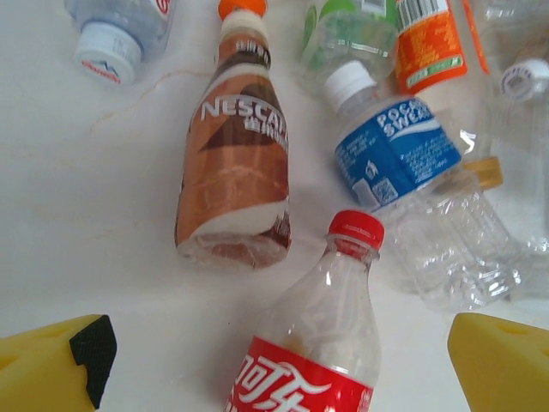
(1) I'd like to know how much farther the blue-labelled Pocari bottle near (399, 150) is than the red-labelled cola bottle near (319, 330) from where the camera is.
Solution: 28 millimetres
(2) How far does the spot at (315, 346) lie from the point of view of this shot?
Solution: 146 millimetres
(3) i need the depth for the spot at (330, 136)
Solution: 245 millimetres
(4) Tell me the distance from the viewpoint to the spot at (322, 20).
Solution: 214 millimetres
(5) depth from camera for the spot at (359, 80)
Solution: 208 millimetres
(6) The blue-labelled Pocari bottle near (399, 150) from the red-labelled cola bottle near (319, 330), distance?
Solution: 103 millimetres
